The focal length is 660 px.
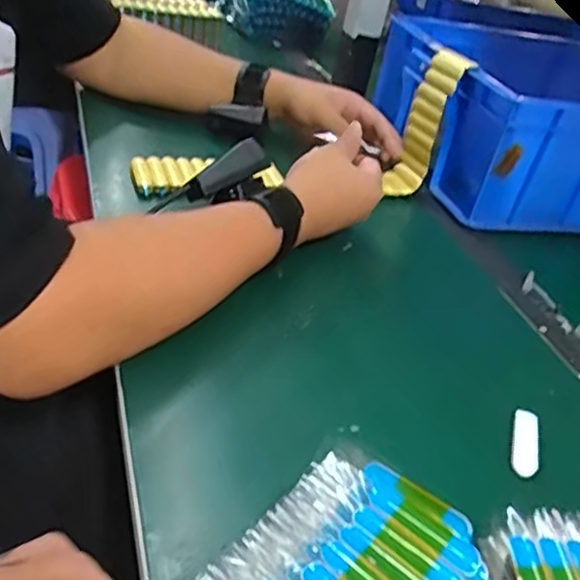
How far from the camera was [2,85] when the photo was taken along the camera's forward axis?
0.642m

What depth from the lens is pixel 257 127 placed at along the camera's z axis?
78.5 centimetres

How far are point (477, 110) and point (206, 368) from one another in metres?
0.415

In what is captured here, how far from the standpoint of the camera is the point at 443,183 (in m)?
0.734

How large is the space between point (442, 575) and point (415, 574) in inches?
0.56

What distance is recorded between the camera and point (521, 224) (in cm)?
72.3

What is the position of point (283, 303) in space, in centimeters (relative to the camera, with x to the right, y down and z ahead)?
(-0.6, 1.1, 53.7)

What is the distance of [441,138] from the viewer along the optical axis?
716mm

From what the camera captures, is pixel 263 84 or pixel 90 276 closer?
pixel 90 276

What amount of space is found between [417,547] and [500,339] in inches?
9.79

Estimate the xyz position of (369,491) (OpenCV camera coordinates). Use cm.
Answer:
(4.2, 10.7, 35.7)

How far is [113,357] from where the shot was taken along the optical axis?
17.29 inches

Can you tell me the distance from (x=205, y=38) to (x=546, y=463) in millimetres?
796

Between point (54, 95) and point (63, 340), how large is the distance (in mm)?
1085

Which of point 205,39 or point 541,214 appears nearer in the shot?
point 541,214

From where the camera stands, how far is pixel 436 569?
1.070ft

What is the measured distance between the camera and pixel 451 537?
0.344 metres

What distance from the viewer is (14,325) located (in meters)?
0.377

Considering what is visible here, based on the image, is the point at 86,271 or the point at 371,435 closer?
the point at 86,271

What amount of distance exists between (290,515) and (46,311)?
0.594 ft

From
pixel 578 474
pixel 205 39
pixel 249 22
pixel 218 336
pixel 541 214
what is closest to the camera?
pixel 578 474

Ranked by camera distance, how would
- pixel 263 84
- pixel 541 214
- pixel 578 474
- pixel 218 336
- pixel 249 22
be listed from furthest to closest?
pixel 249 22
pixel 263 84
pixel 541 214
pixel 218 336
pixel 578 474

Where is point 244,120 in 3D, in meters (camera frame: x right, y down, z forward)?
(-0.053, -0.196, 0.767)
